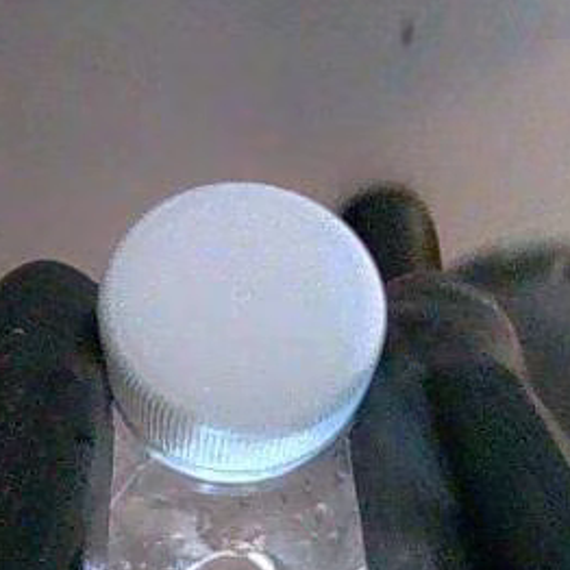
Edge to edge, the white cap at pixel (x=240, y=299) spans 1.1 inches.
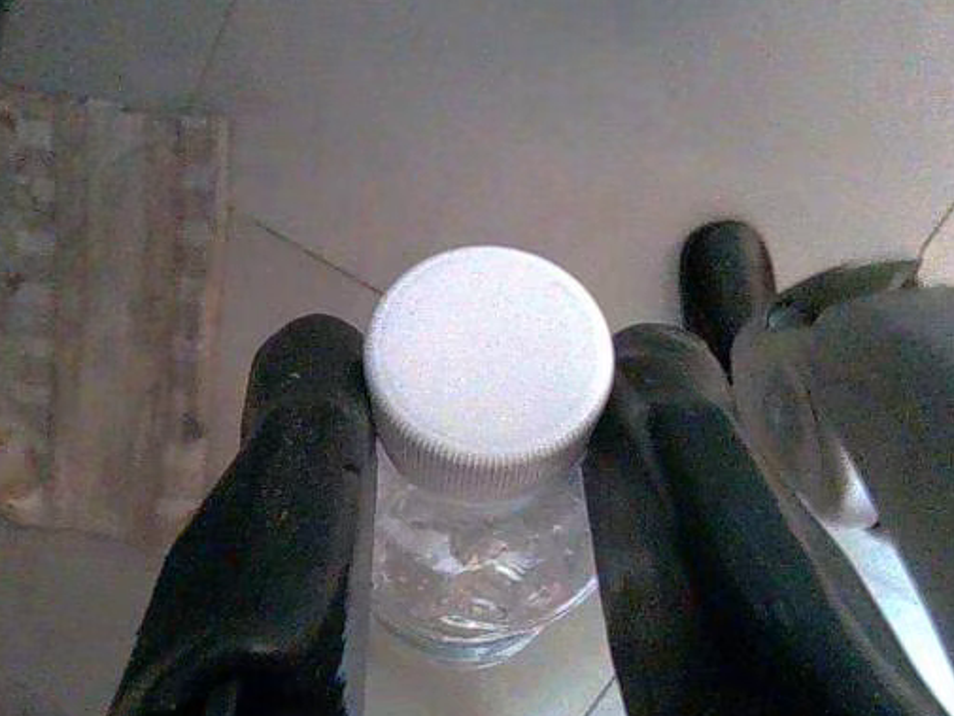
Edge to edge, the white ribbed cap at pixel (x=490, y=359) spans 1.1 inches.
